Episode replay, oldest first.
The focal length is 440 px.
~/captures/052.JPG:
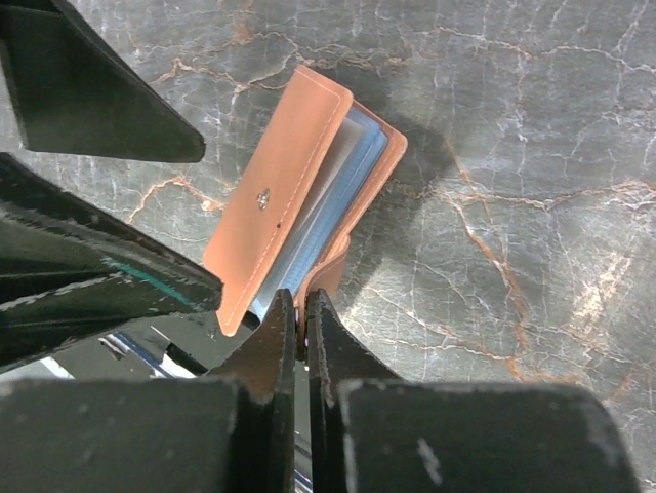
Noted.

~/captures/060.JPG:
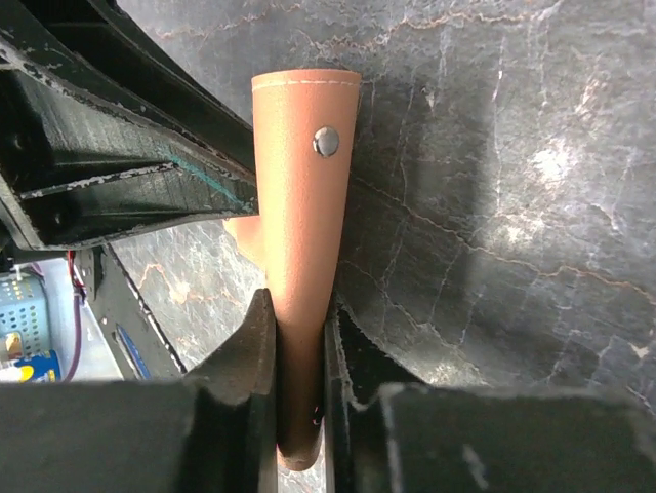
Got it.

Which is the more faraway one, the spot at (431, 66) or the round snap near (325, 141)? Farther: the spot at (431, 66)
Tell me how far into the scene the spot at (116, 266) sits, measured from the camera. It's about 0.394 meters away.
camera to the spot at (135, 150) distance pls That's 0.141 meters.
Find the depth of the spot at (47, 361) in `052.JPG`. Approximately 0.330 meters.
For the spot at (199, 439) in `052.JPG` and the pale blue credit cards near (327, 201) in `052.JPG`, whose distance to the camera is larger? Looks like the pale blue credit cards near (327, 201) in `052.JPG`.
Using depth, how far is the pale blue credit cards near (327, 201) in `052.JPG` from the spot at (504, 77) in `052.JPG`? About 0.085 meters, straight-line.
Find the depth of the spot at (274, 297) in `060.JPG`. Looks like 0.114 meters.
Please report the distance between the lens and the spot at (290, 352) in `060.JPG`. Approximately 0.115 meters.
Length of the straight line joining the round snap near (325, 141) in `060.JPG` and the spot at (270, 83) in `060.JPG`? ~0.017 meters
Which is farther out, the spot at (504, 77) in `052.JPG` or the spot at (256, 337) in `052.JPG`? The spot at (504, 77) in `052.JPG` is the farther one.
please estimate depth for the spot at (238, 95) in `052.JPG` Depth: 0.232 meters.
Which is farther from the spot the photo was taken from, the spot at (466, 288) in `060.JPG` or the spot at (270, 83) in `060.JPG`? The more distant is the spot at (466, 288) in `060.JPG`.
